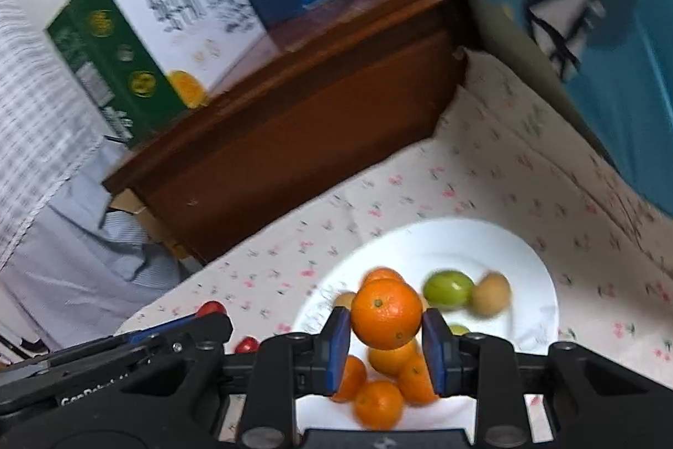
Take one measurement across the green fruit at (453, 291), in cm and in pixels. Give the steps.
Real span ≈ 3.2 cm
Edge pixels: (425, 281), (470, 297)
Span in the image = √((470 − 425)² + (297 − 281)²) = 48 px
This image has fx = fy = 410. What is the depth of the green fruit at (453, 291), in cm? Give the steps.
Distance = focal length × real span / span in the image = 410 × 3.2 / 48 = 27.3 cm
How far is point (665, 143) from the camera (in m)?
0.146
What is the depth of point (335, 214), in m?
0.437
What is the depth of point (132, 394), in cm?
6.0
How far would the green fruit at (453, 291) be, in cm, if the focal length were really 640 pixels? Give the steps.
Distance = focal length × real span / span in the image = 640 × 3.2 / 48 = 42.7 cm
